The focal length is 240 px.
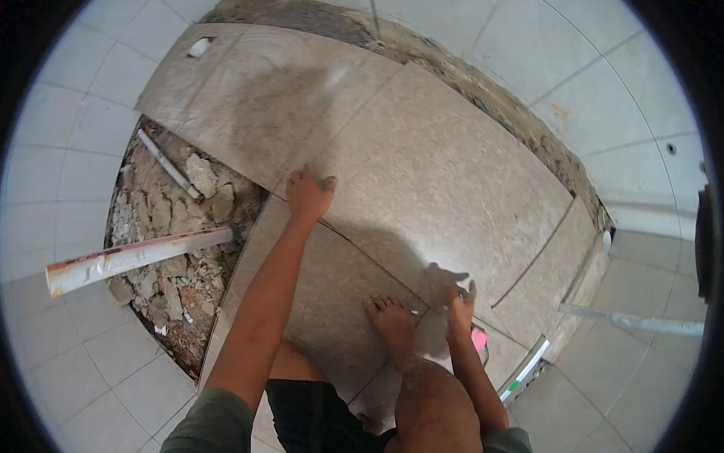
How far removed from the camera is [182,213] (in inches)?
28.21

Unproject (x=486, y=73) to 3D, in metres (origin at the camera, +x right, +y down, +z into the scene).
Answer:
(0.411, -0.513, 0.572)

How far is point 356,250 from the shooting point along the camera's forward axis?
56.5 centimetres

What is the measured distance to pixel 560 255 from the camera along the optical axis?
20.99 inches

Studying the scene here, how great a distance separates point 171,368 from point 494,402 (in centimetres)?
123.8

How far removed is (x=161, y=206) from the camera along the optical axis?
676 millimetres

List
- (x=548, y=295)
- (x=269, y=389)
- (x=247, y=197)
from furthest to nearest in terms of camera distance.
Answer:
(x=247, y=197), (x=548, y=295), (x=269, y=389)

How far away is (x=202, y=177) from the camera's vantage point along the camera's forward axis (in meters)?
0.69

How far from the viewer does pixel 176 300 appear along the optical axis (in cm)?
76.8

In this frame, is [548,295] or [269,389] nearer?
[269,389]

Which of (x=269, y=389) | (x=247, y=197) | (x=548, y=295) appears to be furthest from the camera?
(x=247, y=197)

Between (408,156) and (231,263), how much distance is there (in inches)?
26.16

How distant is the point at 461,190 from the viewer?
543mm

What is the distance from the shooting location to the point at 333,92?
0.55 meters

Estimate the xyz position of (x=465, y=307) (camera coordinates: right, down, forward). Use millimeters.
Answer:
(205, 157, 411)

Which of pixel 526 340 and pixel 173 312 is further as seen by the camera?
pixel 173 312

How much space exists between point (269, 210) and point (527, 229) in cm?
71.5

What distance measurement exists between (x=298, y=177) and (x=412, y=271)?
344 millimetres

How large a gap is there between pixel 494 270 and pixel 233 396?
2.065 feet

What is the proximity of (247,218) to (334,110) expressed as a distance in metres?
0.44

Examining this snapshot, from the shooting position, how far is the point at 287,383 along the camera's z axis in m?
0.45

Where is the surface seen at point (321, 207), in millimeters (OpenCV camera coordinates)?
(-80, -38, 465)
